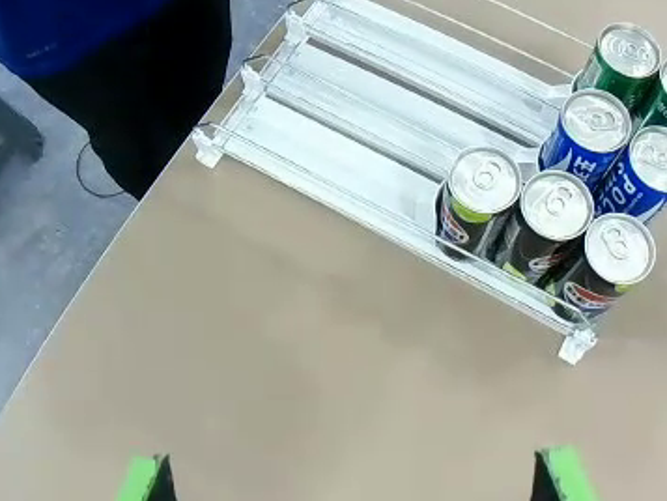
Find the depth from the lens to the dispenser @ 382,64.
around 62 centimeters

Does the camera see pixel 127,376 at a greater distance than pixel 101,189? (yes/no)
no

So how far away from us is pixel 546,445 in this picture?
around 50 centimeters

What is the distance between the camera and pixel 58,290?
around 150 centimeters

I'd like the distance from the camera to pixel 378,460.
around 51 centimeters

